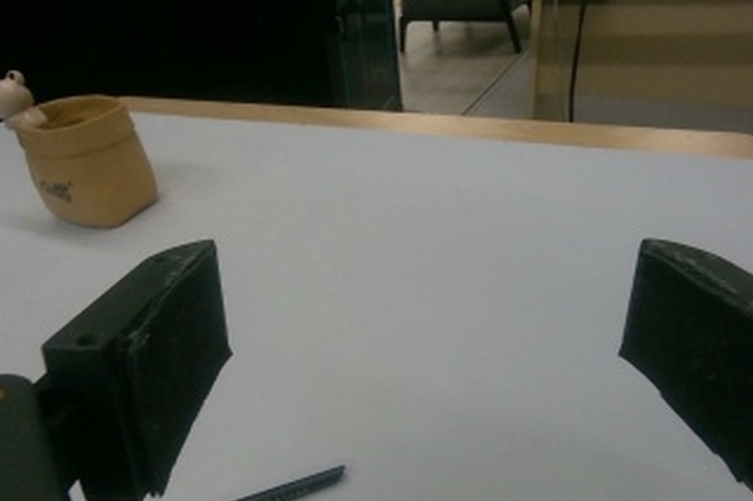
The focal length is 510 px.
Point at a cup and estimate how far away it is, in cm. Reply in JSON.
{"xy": [88, 158], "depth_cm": 34.5}
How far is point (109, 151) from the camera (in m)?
0.352
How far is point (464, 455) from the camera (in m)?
0.198
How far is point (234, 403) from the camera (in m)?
0.232
